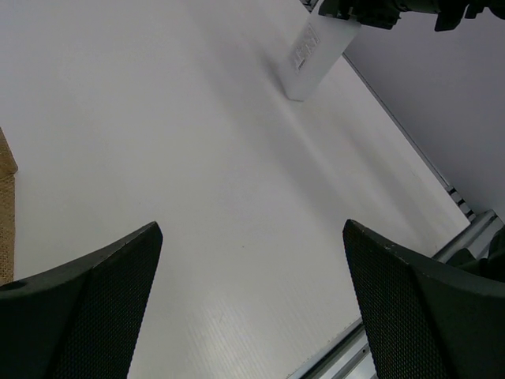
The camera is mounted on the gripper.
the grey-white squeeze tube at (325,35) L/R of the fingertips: right
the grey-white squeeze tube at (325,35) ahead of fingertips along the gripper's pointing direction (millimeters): 402
